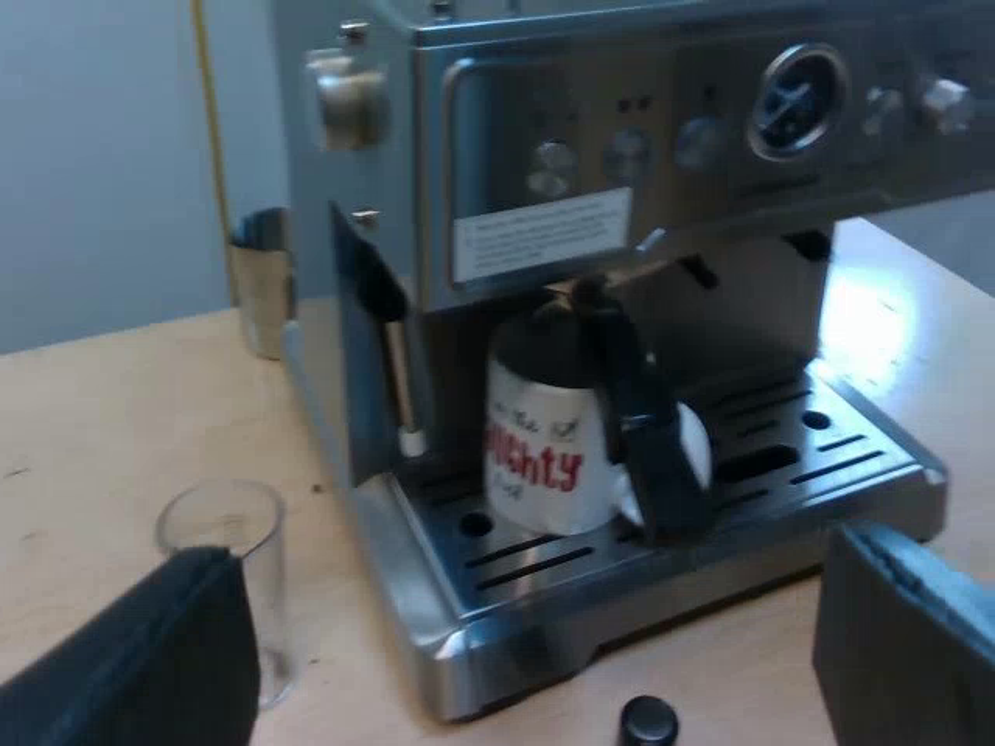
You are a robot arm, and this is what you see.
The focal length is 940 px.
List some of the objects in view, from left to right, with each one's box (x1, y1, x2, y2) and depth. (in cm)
clear drinking glass: [155, 480, 292, 709]; 42.7 cm
silver espresso machine: [272, 0, 995, 720]; 30.6 cm
white mug: [485, 357, 710, 535]; 45.2 cm
black portafilter: [571, 277, 714, 542]; 33.4 cm

